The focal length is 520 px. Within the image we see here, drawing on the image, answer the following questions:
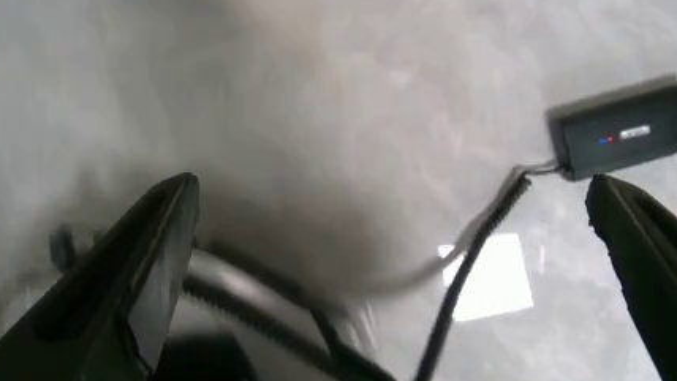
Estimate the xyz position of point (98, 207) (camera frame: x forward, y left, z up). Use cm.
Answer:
(83.5, 38.1, -2.8)

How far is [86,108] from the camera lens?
0.827 meters

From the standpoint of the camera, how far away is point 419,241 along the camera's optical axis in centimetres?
80.0

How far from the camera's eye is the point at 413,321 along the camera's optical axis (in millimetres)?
813

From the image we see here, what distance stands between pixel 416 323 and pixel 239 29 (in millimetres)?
532

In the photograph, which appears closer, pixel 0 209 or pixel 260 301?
pixel 260 301

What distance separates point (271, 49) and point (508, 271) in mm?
499

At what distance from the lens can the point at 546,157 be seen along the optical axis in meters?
0.767

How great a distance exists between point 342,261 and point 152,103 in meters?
0.385

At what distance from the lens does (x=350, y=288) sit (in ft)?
2.679

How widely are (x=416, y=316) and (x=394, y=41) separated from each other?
427mm

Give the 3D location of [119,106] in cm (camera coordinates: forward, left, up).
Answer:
(82.2, 34.2, 13.1)

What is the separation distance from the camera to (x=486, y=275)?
0.795 meters

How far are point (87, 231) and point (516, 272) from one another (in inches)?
26.53

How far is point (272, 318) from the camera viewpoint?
1.898 ft

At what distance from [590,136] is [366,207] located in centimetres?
34.0

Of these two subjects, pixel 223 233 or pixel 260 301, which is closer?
pixel 260 301

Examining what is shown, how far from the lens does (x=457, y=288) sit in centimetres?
80.0

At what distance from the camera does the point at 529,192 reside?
30.43 inches

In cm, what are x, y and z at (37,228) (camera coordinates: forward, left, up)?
(84.6, 48.5, -6.1)

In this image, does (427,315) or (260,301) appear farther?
(427,315)
